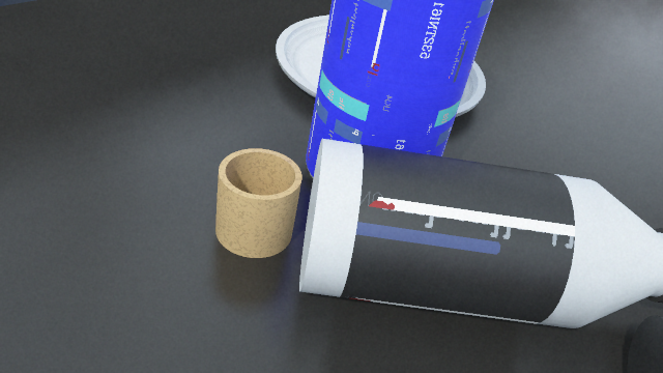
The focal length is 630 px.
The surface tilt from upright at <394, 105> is 0 deg.
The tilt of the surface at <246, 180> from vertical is 0 deg.
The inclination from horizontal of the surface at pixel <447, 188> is 16 deg.
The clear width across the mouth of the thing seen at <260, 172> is 29 mm.
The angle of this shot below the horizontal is 38 deg.
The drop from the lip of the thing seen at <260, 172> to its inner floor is 29 mm.
